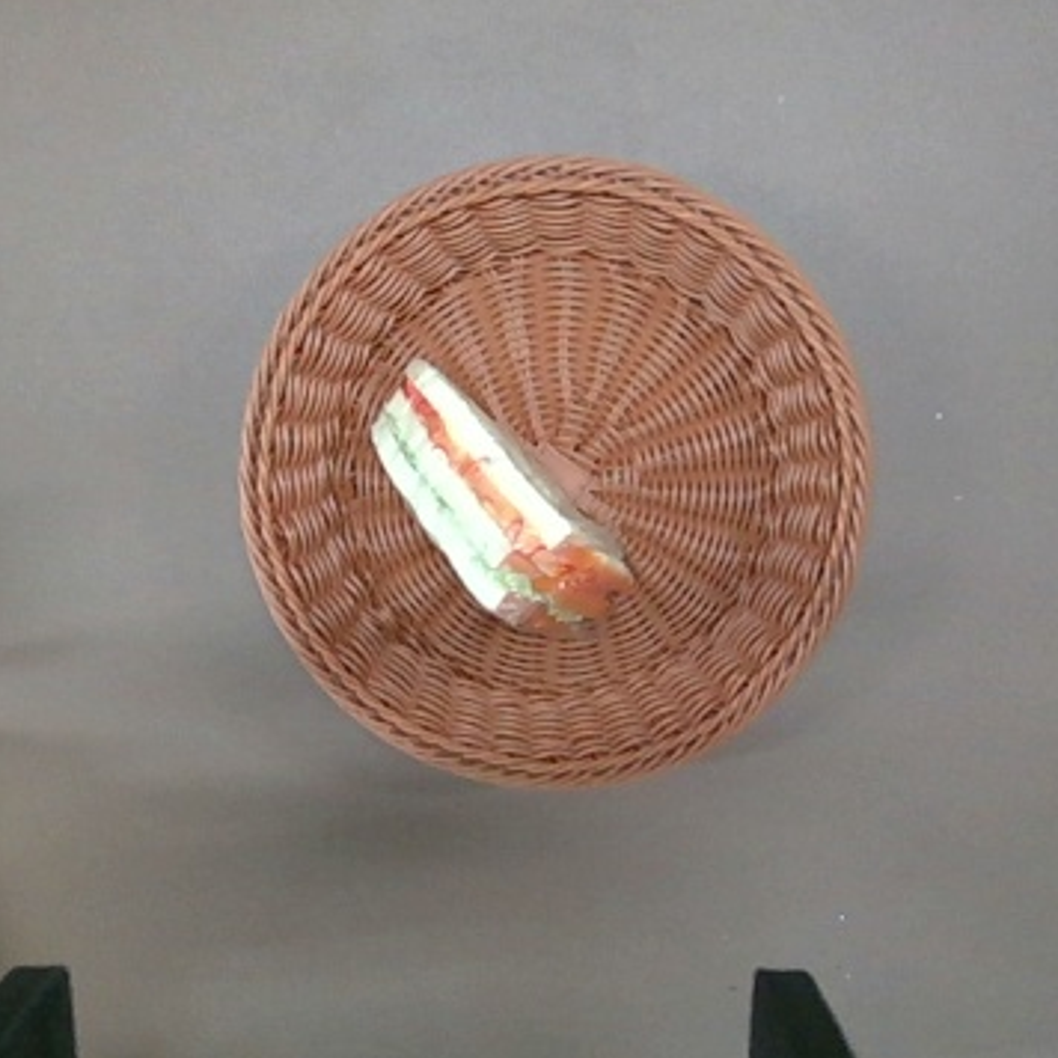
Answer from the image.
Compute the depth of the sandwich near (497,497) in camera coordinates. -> 0.486 m.
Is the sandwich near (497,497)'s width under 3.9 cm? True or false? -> False.
